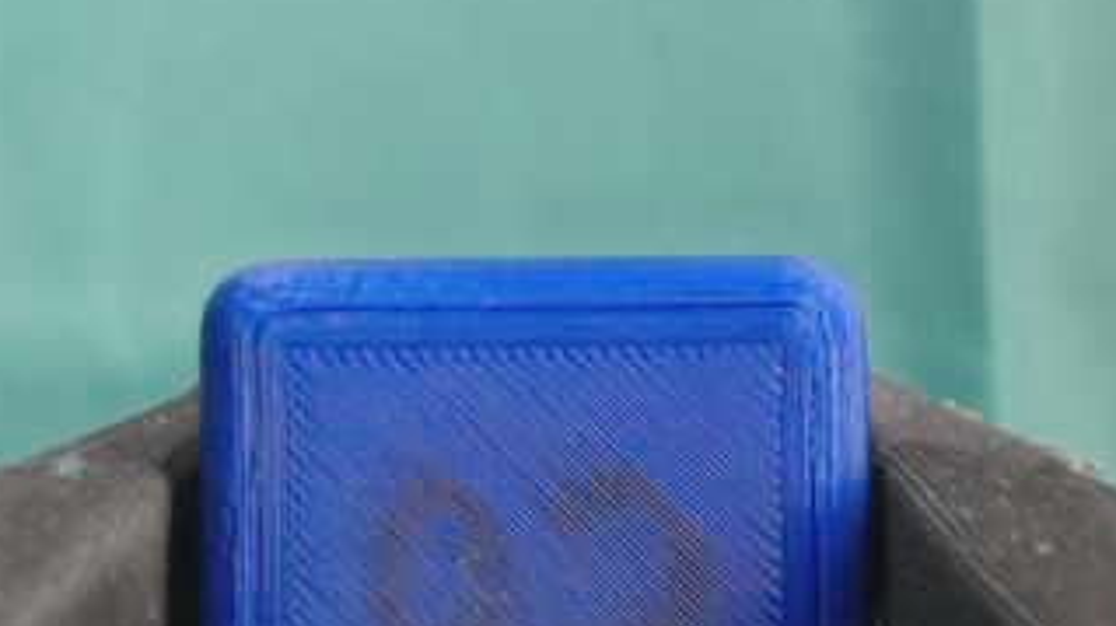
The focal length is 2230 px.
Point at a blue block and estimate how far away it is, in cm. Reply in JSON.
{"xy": [540, 508], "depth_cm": 14.1}
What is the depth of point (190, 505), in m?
0.148
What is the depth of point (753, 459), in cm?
14.1
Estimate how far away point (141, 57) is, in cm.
44.6
